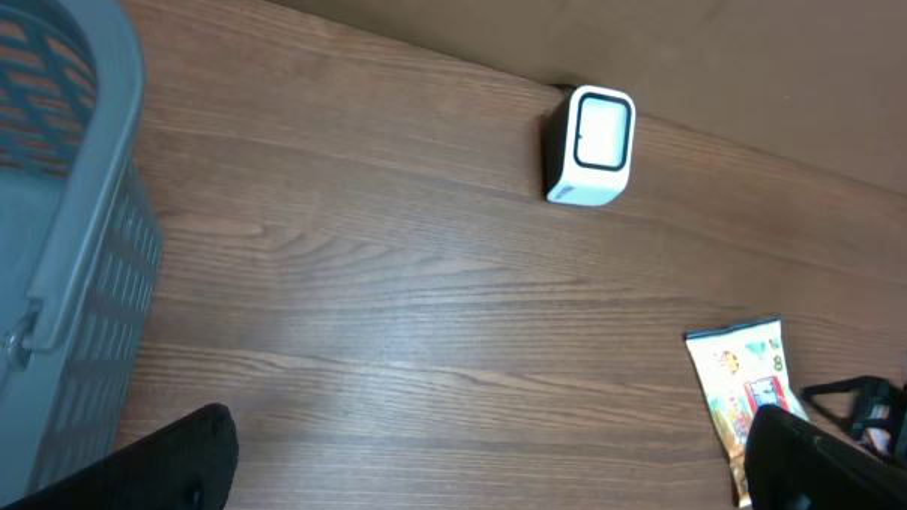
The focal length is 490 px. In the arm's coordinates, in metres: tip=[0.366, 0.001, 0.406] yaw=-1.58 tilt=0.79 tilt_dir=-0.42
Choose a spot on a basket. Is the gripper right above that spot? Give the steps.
Basket: pixel (78, 221)
Spot straight below the gripper: (319, 392)
Gap right in the picture ~ -0.119 m
Gap up in the picture ~ 0.071 m
Picture right, in the arm's axes = (cos(yaw), sin(yaw)) = (cos(-1.58), sin(-1.58)) = (-0.009, -1.000)
Picture up, in the arm's axes = (-sin(yaw), cos(yaw)) = (1.000, -0.009)
Move = gap right * picture right + gap up * picture up = -0.119 * (-0.009, -1.000) + 0.071 * (1.000, -0.009) = (0.072, 0.118) m
New position = tip + move = (0.366, 0.001) + (0.072, 0.118) = (0.438, 0.119) m
Length of the move = sqrt(0.072**2 + 0.118**2) = 0.138 m
Lined up (within 0.02 m)? 0.138 >= 0.02, so no
